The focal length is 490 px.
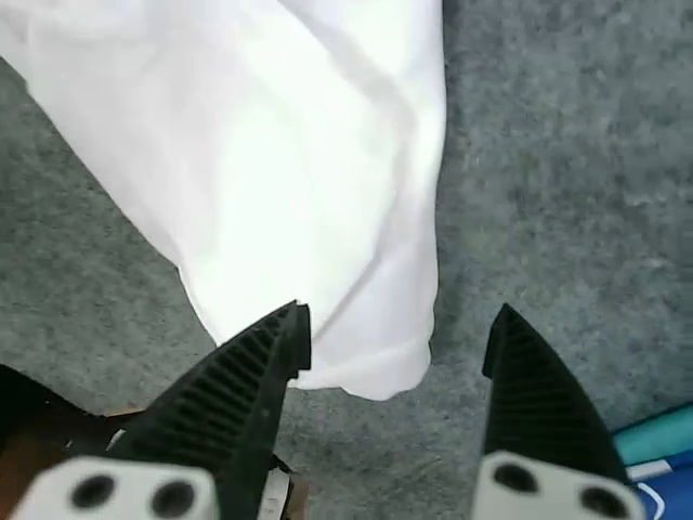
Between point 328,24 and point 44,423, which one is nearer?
point 328,24

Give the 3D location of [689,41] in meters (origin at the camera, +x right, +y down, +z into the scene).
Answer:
(0.101, -0.061, 0.141)

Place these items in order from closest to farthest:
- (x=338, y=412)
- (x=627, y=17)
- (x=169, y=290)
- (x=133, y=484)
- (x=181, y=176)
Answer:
(x=133, y=484), (x=627, y=17), (x=181, y=176), (x=169, y=290), (x=338, y=412)

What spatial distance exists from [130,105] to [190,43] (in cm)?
3.0

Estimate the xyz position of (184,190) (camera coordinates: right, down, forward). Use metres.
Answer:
(-0.056, -0.023, 0.176)

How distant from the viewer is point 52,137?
0.18m

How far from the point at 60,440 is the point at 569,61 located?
29.5 cm

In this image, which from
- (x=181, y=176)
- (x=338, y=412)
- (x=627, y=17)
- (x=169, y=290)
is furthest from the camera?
(x=338, y=412)

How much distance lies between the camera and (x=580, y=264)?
0.601ft

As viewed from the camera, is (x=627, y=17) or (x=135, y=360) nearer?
(x=627, y=17)

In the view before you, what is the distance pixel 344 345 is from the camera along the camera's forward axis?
0.20 m

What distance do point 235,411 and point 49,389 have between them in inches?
8.28

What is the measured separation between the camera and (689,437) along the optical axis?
213mm

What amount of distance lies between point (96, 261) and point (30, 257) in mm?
29

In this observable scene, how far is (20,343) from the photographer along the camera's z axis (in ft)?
0.78

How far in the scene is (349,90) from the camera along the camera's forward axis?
0.15 m

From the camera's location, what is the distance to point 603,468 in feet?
0.25

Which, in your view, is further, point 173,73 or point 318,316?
point 318,316

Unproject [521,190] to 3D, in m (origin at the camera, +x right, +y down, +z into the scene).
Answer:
(0.062, -0.022, 0.169)

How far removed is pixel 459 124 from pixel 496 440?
106 millimetres

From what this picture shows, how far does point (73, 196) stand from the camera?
0.627 ft

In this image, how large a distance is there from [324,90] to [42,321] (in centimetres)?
17.2

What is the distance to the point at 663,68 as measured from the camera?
0.478 feet
